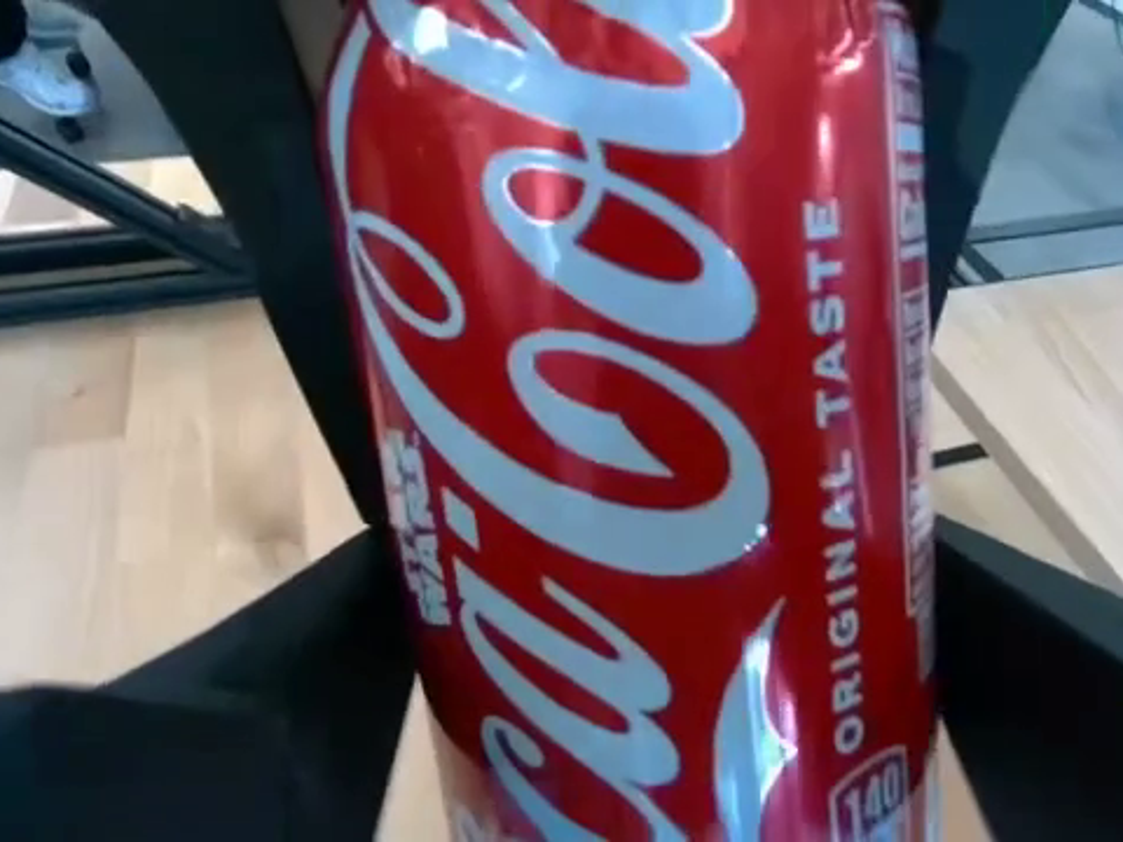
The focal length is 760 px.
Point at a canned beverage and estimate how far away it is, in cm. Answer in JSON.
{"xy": [625, 164], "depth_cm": 6.1}
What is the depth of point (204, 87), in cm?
7.5
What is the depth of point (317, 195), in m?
0.079
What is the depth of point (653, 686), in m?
0.071
